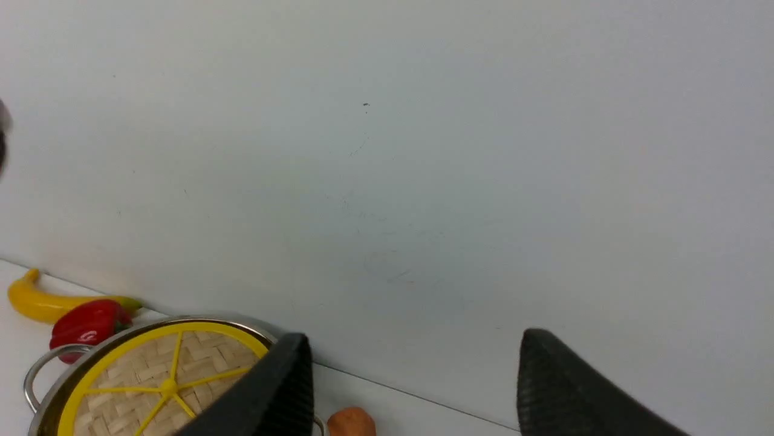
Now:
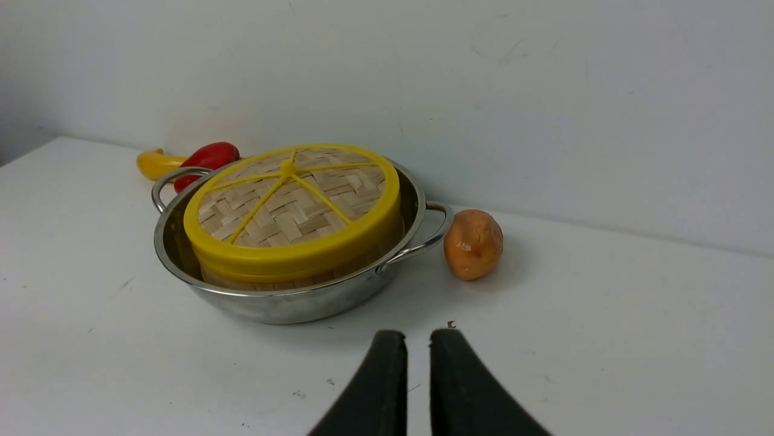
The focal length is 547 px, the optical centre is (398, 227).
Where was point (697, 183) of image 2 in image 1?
hidden
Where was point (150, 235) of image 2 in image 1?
[22, 406]
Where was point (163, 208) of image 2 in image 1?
[35, 406]
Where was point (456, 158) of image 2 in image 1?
[342, 336]
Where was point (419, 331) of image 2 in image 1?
out of view
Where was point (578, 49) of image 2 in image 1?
[455, 290]
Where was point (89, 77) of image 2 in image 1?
out of view
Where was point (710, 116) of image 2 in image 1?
hidden
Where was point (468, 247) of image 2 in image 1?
out of view
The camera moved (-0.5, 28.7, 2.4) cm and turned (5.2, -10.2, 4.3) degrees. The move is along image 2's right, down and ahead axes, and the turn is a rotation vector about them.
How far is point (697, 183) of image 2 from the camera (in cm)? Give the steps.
In image 1: hidden, so can't triangulate
Depth ≈ 56.9 cm
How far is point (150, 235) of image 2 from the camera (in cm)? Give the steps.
In image 1: (22, 406)
Lens distortion: small
Without the rotation = (22, 406) rotated by (-5.2, 10.2, -4.3) degrees = (156, 465)
Disparity in y = 465 − 235 = 230 px
Pixels from centre = 465 − 227 = 238 px
Depth = (focal length × move down − pixels from centre × move ahead) / disparity = (547 × 28.7 − 238 × 2.4) / 230 = (15698.9 − 571.2) / 230 = 15127.7 / 230 = 65.8 cm
